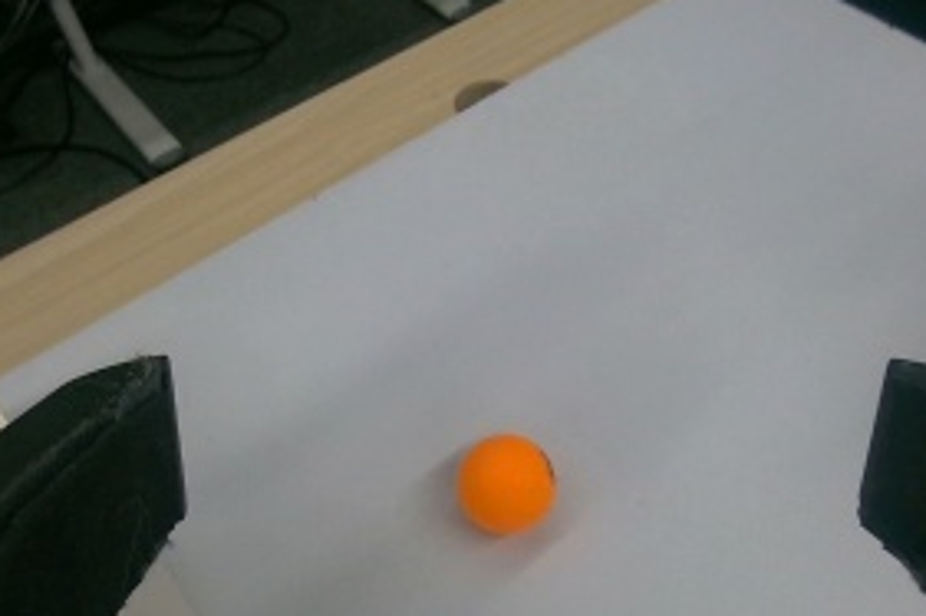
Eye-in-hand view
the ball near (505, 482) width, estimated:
0.041 m
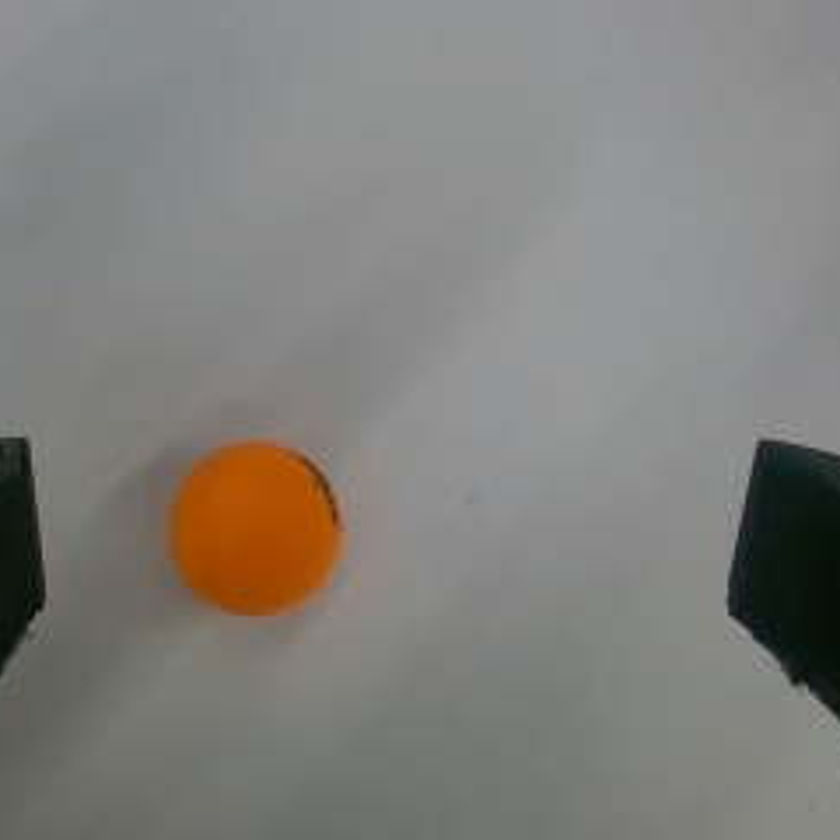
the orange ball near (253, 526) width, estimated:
0.038 m
